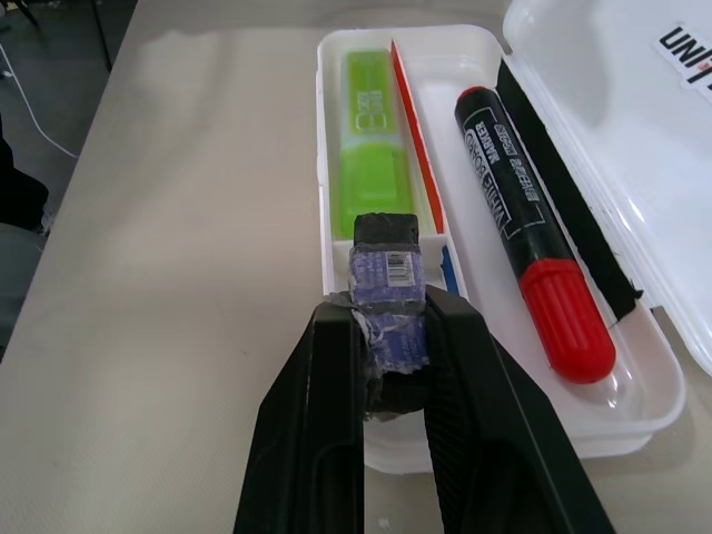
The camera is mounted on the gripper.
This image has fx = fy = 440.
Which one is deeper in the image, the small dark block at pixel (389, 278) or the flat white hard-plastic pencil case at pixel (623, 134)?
flat white hard-plastic pencil case
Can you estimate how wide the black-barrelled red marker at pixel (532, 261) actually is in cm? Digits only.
1.9
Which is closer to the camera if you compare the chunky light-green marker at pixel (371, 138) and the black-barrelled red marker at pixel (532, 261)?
black-barrelled red marker
